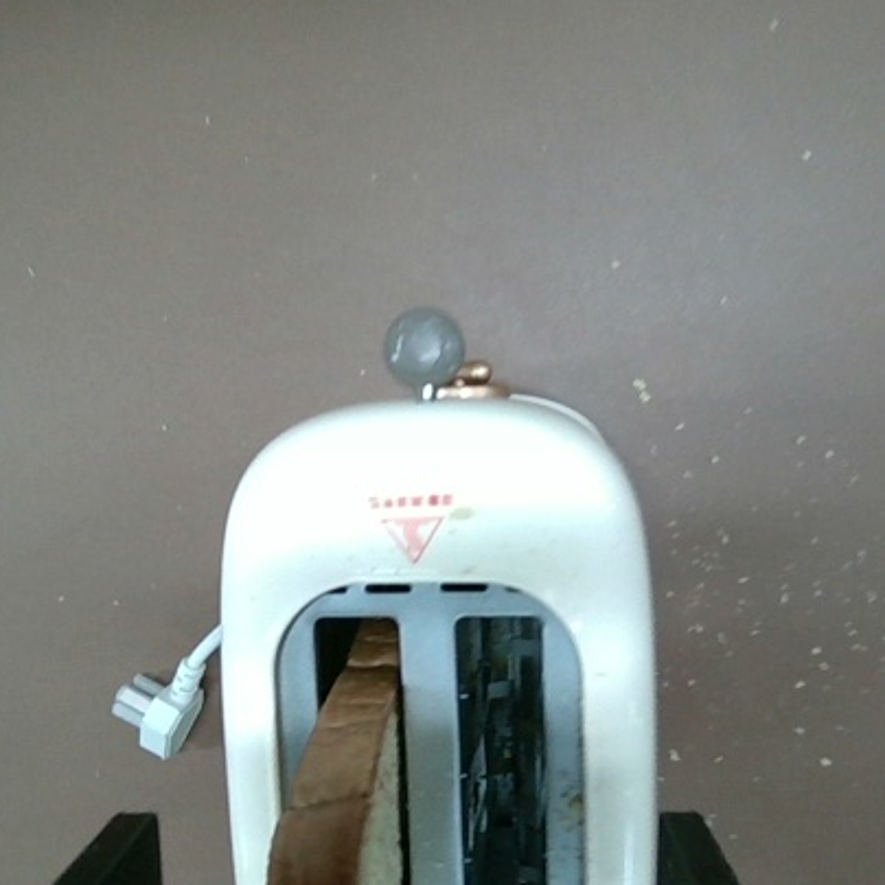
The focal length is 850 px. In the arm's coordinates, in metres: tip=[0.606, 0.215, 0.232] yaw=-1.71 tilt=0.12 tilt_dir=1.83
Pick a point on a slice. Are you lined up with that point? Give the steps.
Slice: pixel (340, 855)
Going straight down, the gripper lands at: (462, 684)
Offset right in the picture ≈ -0.020 m
Offset up in the picture ≈ -0.017 m
Picture right, in the arm's axes = (cos(yaw), sin(yaw)) = (cos(-1.71), sin(-1.71)) = (-0.139, -0.990)
Picture up, in the arm's axes = (-sin(yaw), cos(yaw)) = (0.990, -0.139)
Move = offset right × picture right + offset up × picture up = -0.020 × (-0.139, -0.990) + (-0.017) × (0.990, -0.139) = (-0.014, 0.022) m
Goal = tip + move = (0.606, 0.215) + (-0.014, 0.022) = (0.592, 0.237) m
Length of the move = √((-0.014)² + 0.022²) = 0.026 m
Lined up (within 0.02 m)? 0.026 ≥ 0.02, so no
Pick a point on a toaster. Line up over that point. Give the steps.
Toaster: pixel (439, 502)
Going straight down, the gripper lands at: (462, 684)
Offset right in the picture ≈ -0.005 m
Offset up in the picture ≈ 0.054 m
Picture right, in the arm's axes = (cos(yaw), sin(yaw)) = (cos(-1.71), sin(-1.71)) = (-0.139, -0.990)
Picture up, in the arm's axes = (-sin(yaw), cos(yaw)) = (0.990, -0.139)
Move = offset right × picture right + offset up × picture up = -0.005 × (-0.139, -0.990) + 0.054 × (0.990, -0.139) = (0.054, -0.003) m
Goal = tip + move = (0.606, 0.215) + (0.054, -0.003) = (0.660, 0.212) m
Length of the move = √(0.054² + (-0.003)²) = 0.054 m
Lined up before moving (within 0.02 m)? 0.054 ≥ 0.02, so no
